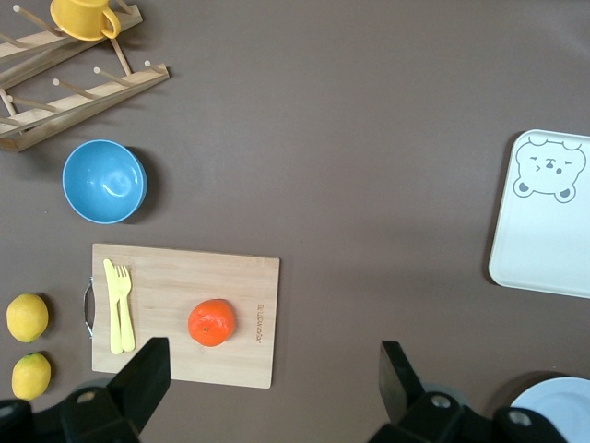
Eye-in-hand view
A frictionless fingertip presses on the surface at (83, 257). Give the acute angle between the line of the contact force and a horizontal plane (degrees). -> 90
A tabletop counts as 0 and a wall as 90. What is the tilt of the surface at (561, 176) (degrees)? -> 0
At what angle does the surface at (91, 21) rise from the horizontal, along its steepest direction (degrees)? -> 68
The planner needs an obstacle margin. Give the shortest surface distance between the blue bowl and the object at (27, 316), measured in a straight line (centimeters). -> 17.5
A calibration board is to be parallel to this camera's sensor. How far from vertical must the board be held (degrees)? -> 84
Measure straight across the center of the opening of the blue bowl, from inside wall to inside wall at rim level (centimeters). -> 12.1
